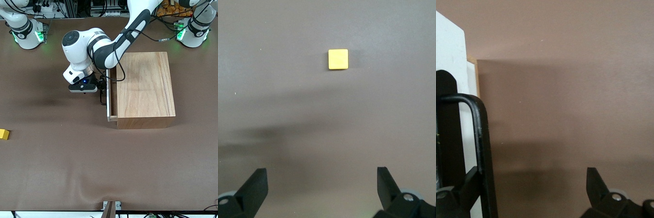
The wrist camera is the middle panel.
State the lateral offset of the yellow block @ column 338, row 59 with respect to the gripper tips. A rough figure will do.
right 1 in

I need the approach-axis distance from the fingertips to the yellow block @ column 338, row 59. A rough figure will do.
13 in

